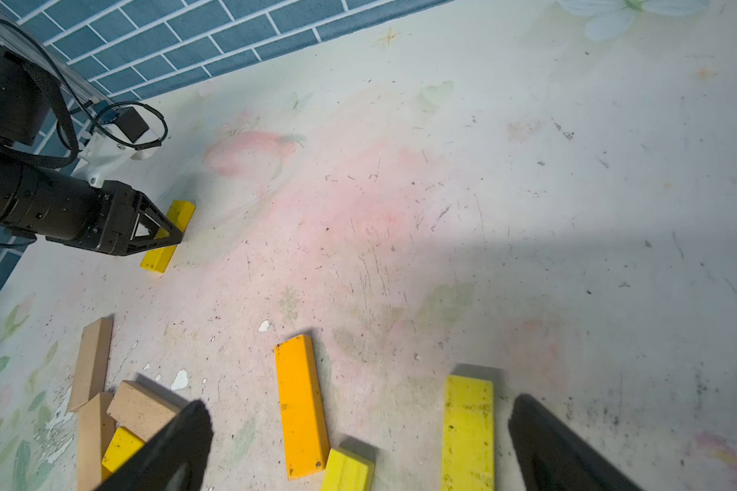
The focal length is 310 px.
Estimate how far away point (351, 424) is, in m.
0.231
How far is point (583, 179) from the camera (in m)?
0.244
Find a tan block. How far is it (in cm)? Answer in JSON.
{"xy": [141, 411], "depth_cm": 29.2}
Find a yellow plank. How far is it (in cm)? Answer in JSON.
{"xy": [349, 469], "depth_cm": 20.6}
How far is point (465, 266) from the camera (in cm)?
25.0
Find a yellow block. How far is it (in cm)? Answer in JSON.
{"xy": [466, 463], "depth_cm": 18.4}
